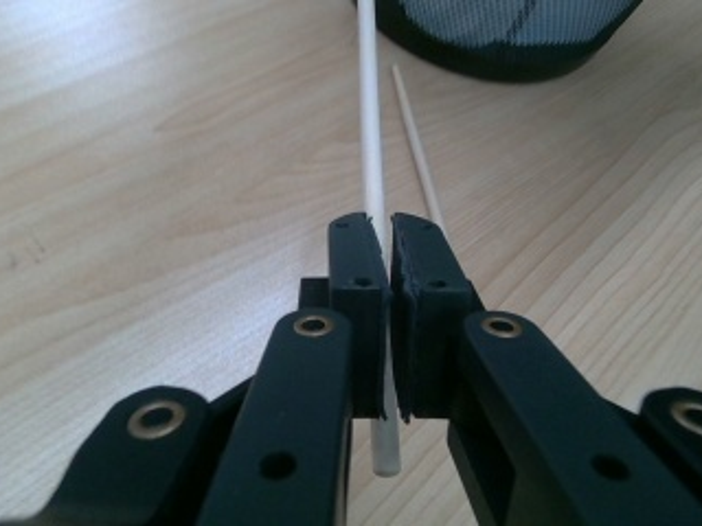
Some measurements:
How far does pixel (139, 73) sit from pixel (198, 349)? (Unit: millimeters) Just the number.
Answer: 150
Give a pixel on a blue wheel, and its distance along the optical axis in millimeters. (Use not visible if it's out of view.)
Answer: not visible
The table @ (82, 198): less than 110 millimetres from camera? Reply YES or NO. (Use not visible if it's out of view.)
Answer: NO
